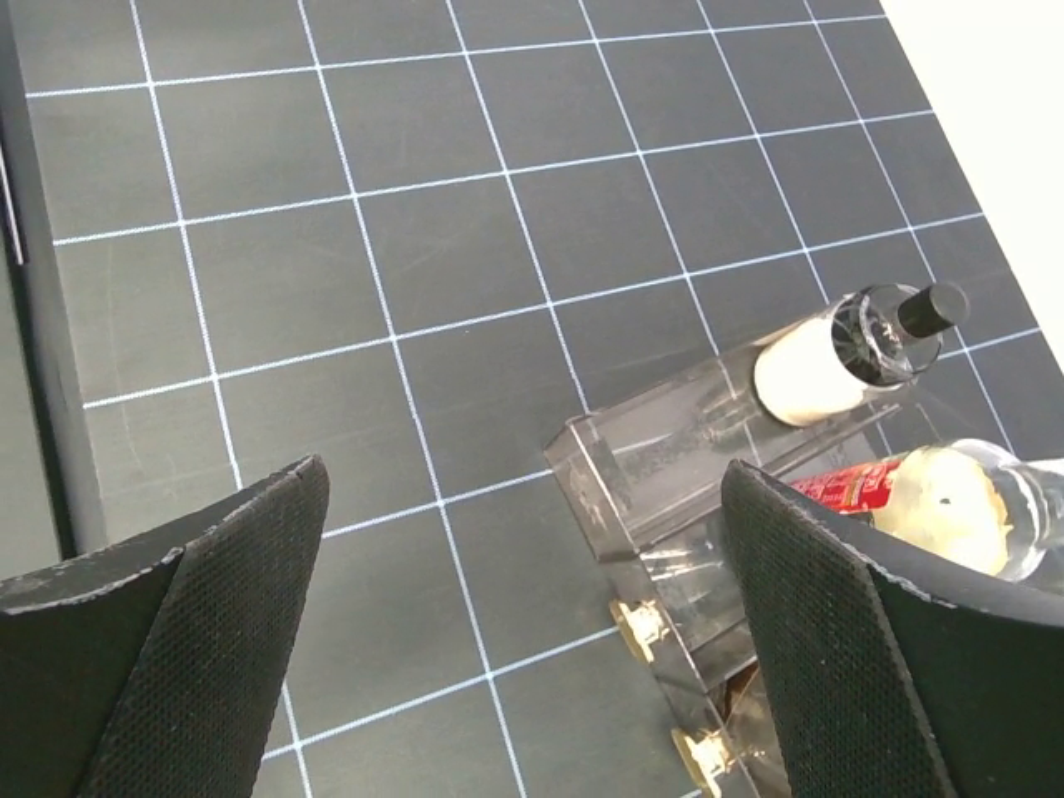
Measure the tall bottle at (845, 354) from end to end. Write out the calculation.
True size ≈ 14.3 cm
Opposite edges: (759, 395), (965, 298)
Apparent size = √((965 − 759)² + (395 − 298)²) = 228 px
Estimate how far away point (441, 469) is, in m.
0.402
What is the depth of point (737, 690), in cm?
35.8
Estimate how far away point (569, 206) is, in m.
0.471
